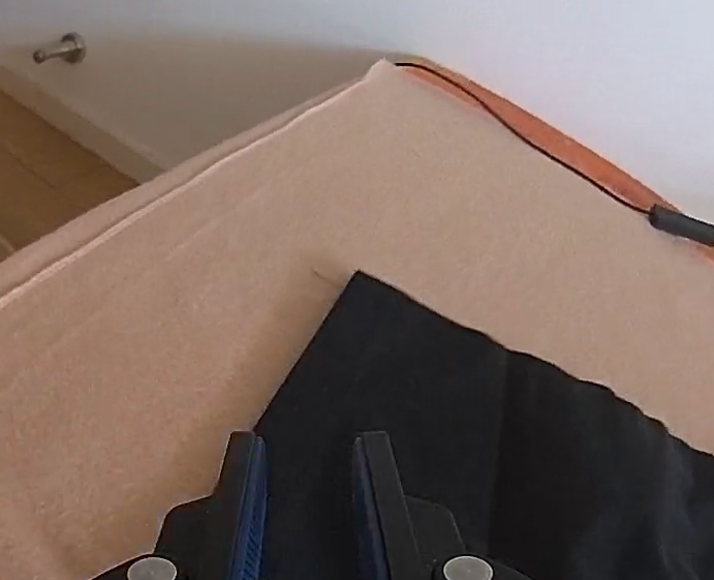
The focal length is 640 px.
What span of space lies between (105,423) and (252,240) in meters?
0.127

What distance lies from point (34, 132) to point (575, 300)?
787 mm

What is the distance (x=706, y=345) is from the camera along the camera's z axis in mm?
398

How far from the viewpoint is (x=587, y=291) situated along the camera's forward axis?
0.385m

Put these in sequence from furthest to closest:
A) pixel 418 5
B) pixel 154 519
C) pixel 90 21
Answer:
1. pixel 90 21
2. pixel 418 5
3. pixel 154 519

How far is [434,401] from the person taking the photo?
0.835 ft

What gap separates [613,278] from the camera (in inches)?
16.21

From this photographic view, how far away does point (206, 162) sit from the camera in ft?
1.102

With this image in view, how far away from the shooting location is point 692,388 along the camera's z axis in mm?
351

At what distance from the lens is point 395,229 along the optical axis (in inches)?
13.88

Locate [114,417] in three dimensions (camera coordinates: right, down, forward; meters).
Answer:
(-0.083, 0.044, 0.203)

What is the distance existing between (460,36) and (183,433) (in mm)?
526

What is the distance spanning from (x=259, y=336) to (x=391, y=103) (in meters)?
0.284

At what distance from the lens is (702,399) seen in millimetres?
347

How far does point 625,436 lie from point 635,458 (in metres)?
0.013

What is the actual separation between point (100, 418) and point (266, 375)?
6.8 centimetres

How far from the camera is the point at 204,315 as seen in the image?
25.3 centimetres

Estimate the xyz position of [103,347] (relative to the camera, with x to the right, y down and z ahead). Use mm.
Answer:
(-94, 22, 222)

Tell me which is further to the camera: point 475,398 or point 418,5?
point 418,5

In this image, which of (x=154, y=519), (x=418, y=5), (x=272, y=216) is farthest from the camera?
(x=418, y=5)

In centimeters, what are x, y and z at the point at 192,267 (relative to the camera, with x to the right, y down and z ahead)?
(-7.2, -1.0, 27.2)

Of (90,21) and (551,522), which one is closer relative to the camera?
(551,522)

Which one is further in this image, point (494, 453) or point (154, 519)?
point (494, 453)
